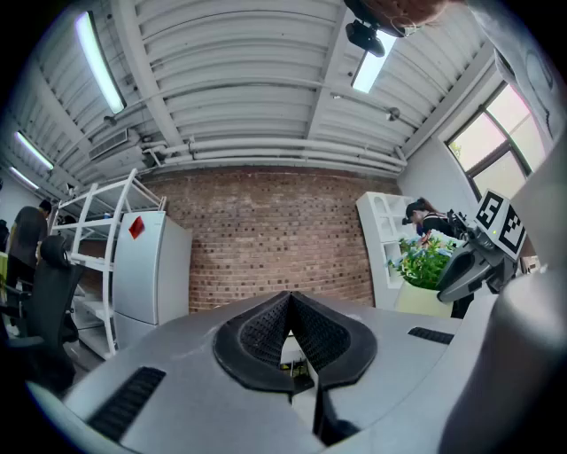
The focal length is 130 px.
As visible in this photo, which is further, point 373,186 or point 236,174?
point 373,186

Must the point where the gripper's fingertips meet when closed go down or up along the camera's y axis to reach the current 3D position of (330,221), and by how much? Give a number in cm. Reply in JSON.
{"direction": "up", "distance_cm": 12.4}

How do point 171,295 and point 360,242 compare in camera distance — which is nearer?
point 171,295

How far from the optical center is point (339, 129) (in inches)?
62.78

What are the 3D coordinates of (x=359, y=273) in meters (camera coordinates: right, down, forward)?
(0.882, 0.566, 1.463)

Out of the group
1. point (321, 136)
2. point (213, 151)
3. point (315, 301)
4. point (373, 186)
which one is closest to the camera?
point (315, 301)

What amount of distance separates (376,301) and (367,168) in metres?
1.923

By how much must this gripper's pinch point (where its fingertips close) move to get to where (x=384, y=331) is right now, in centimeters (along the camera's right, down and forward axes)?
(3.7, -0.5, -6.5)

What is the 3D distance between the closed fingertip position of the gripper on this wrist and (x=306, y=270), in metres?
1.378

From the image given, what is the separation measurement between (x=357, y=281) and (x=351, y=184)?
4.506 ft

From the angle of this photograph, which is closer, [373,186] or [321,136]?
[321,136]

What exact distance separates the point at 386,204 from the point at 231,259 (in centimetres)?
195.3

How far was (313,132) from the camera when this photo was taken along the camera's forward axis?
4.912 feet

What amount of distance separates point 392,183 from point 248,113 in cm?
261.5

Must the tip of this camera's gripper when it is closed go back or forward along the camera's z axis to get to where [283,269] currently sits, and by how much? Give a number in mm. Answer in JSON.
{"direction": "forward", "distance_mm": 1271}

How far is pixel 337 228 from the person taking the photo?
1610mm

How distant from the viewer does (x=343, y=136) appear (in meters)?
1.699

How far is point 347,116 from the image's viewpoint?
140.1 centimetres

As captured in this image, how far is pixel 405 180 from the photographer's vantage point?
1882mm

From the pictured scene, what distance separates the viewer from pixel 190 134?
1.410m

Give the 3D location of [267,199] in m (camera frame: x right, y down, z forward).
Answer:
(-0.224, -0.340, 1.611)

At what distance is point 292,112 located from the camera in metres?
1.365

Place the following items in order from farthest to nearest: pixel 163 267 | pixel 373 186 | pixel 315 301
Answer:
pixel 373 186
pixel 163 267
pixel 315 301

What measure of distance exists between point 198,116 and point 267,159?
1061mm

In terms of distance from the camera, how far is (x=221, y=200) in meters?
1.526

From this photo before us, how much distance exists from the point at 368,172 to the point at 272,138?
1707 mm

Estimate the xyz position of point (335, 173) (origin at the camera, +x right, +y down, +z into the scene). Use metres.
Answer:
(0.745, -0.817, 1.900)
